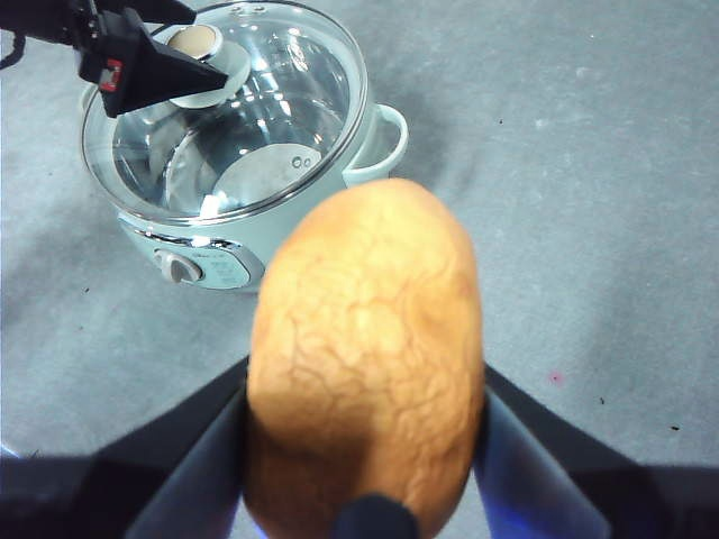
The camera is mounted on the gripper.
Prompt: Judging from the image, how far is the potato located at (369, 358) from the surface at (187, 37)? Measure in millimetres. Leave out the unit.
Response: 358

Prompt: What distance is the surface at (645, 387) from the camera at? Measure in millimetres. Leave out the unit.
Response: 396

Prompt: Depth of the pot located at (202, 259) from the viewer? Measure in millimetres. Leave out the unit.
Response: 397

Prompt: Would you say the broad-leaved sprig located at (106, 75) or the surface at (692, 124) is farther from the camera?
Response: Not in view

